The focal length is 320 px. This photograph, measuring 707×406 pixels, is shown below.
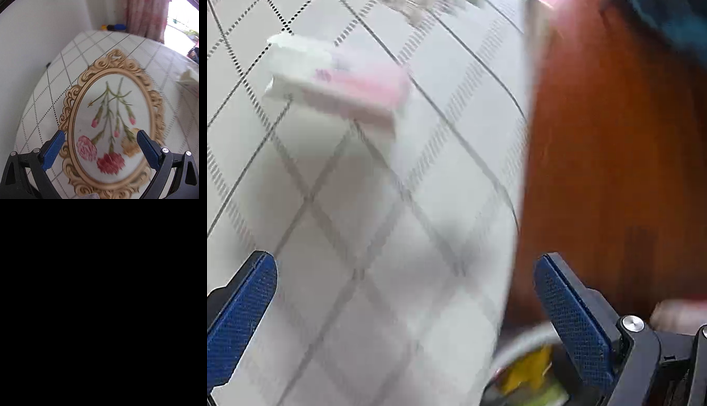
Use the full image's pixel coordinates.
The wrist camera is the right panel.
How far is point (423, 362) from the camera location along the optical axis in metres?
0.21

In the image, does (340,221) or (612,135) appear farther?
(612,135)

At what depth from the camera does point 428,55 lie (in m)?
0.24

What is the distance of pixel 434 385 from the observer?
204 mm

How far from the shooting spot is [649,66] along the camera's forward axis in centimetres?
85.0

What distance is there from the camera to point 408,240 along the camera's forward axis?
0.715 feet

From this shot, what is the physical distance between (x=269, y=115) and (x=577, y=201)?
66.8cm

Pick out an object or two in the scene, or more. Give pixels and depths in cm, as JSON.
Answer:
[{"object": "checked tablecloth", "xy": [355, 227], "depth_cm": 21.3}, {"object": "green box", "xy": [538, 405], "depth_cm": 46.3}, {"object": "yellow wrapper", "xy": [528, 371], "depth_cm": 49.6}]

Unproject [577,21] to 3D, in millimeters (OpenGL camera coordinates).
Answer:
(394, 532, -830)

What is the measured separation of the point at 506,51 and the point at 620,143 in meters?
0.65

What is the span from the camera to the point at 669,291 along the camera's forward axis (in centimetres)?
73.2

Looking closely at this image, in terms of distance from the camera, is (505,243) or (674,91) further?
(674,91)

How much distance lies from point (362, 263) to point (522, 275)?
1.709 ft

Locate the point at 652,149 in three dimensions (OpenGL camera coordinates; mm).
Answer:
(566, 131, -792)

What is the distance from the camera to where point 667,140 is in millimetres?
809

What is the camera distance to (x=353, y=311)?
20.4 centimetres

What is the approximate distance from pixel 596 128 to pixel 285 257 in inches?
30.59
